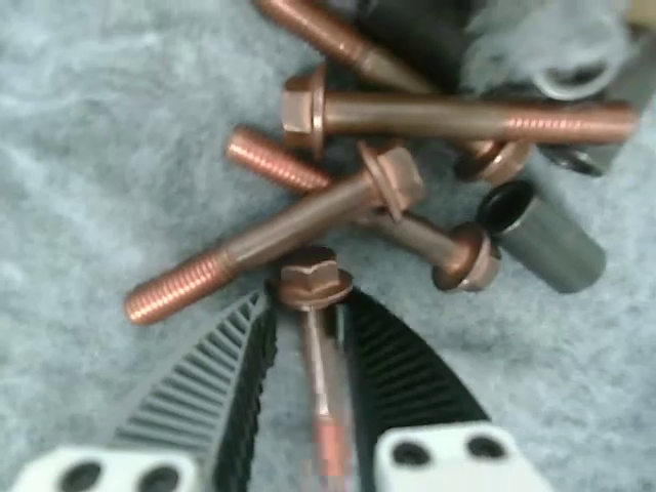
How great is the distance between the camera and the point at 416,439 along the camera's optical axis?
75 millimetres

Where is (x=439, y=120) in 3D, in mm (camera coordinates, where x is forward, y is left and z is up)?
(106, -26, 29)

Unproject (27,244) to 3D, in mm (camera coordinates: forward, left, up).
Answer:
(106, 68, 1)

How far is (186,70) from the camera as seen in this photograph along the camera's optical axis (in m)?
0.106

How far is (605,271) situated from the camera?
14.1cm

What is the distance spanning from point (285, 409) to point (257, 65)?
3.54 inches

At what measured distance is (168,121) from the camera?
0.107 meters

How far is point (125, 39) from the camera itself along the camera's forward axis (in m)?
0.102

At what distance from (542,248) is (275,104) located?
0.259 feet

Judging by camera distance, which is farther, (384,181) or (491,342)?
(491,342)

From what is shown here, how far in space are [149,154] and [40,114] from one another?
24 millimetres

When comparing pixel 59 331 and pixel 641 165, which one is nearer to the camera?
pixel 59 331

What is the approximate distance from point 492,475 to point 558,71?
0.269ft

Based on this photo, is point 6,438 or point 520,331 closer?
point 6,438

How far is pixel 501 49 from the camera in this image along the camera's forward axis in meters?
0.098

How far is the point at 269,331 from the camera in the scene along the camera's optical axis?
111 mm

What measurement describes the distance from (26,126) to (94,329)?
1.92 inches

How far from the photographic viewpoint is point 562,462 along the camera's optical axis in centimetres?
15.4

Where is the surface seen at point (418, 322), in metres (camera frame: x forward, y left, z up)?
(0.132, -0.026, -0.021)

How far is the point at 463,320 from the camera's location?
13.5cm

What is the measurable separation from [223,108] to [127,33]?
25 millimetres
